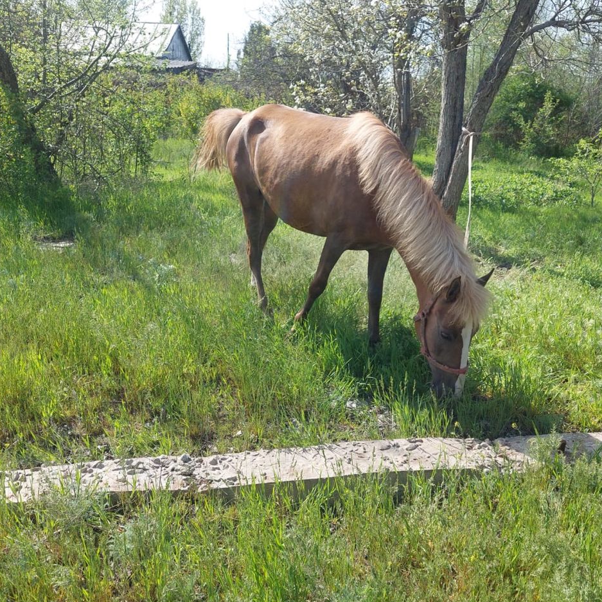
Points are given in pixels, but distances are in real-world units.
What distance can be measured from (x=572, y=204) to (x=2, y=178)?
10865 mm

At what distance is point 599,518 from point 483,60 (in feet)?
71.3

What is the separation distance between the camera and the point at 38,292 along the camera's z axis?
442cm

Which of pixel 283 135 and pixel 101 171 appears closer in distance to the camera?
pixel 283 135

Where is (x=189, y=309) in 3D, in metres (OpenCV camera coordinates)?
(-0.93, 0.07, 4.28)

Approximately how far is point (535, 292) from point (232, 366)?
3.61 metres

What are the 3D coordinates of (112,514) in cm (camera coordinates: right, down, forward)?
(-87, 98, 236)

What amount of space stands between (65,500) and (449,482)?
1.84 meters

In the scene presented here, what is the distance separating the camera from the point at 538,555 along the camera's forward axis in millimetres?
2067

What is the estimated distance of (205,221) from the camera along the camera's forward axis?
24.7ft

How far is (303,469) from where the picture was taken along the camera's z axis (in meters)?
2.65

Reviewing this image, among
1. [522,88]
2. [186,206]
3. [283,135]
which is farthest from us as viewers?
[522,88]

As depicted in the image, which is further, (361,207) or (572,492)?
(361,207)

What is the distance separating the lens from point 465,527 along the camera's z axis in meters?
2.22

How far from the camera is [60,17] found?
8.14 m

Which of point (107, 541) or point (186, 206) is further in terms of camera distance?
point (186, 206)

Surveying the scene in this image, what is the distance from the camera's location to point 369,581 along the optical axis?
6.44ft

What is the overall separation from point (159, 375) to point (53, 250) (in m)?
3.15

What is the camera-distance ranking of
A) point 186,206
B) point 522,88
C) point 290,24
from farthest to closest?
1. point 522,88
2. point 290,24
3. point 186,206

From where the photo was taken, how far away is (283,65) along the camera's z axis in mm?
16752

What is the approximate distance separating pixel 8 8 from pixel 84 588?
9394 mm

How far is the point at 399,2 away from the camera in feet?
21.5

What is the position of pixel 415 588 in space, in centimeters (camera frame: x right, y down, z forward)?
(44, 110, 195)
